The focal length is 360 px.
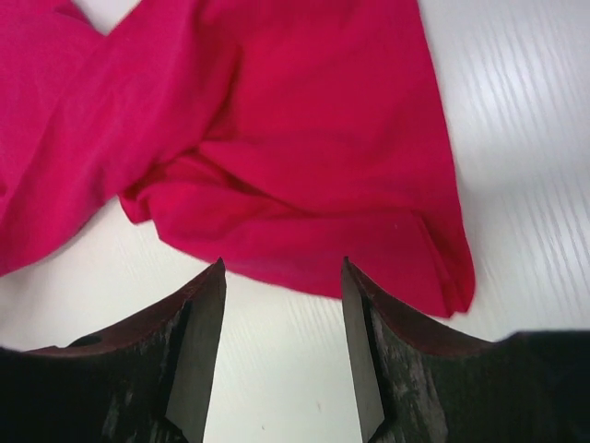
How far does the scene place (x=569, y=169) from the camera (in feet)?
0.59

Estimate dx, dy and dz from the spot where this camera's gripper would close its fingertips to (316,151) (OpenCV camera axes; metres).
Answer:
(0.018, -0.065, 0.080)

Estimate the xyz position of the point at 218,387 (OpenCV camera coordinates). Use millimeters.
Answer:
(-68, 141, 311)

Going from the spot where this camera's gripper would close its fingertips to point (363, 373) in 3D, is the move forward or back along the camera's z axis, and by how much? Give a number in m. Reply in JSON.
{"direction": "back", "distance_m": 0.046}

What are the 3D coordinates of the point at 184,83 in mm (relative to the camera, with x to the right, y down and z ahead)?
(-72, -90, 231)

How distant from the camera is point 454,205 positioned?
202 millimetres

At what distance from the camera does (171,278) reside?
12.11 inches

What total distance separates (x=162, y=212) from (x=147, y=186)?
2.7cm

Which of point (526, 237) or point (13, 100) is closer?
point (526, 237)

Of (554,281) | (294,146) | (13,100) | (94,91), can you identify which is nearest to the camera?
(554,281)

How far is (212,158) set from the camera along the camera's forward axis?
0.828 ft

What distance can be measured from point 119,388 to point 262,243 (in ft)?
0.62

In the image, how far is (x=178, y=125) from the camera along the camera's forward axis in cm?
24.7

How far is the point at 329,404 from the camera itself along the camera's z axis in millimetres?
267

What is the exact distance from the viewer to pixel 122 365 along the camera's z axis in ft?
0.20

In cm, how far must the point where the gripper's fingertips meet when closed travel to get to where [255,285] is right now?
12.9

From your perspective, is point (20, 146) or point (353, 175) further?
point (20, 146)

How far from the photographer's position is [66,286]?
37.4cm

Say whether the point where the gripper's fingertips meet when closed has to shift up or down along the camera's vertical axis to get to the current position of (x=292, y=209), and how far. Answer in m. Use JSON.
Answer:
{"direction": "up", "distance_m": 0.029}

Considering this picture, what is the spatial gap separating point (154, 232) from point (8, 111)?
205 millimetres

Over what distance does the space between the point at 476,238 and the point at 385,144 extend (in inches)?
2.91

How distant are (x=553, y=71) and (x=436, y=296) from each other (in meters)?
0.13

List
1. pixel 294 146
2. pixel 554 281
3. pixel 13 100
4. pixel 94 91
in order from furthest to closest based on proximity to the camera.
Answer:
pixel 13 100, pixel 94 91, pixel 294 146, pixel 554 281

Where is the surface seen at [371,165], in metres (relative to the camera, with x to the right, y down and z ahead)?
(0.045, -0.035, 0.218)

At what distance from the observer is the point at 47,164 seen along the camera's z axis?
0.32 metres
